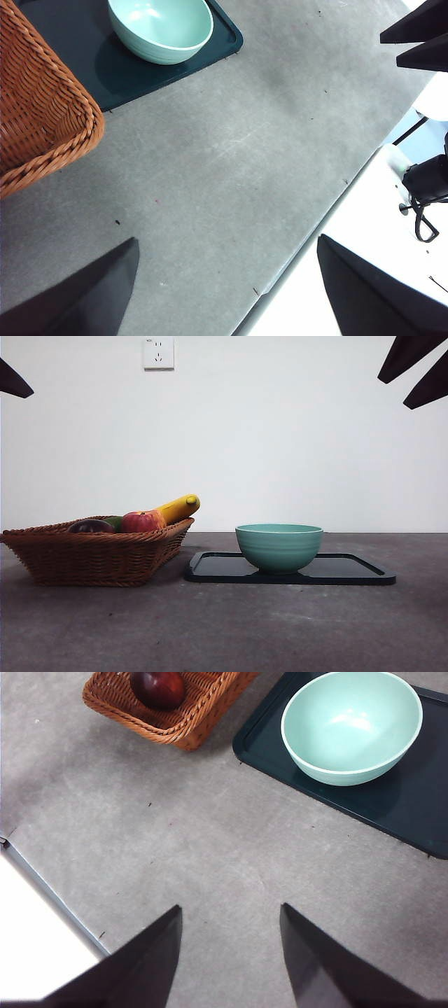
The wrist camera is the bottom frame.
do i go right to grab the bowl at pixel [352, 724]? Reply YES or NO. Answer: YES.
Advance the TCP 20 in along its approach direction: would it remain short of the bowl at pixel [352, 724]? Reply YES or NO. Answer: NO.
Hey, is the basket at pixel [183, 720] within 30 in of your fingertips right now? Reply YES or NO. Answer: YES.
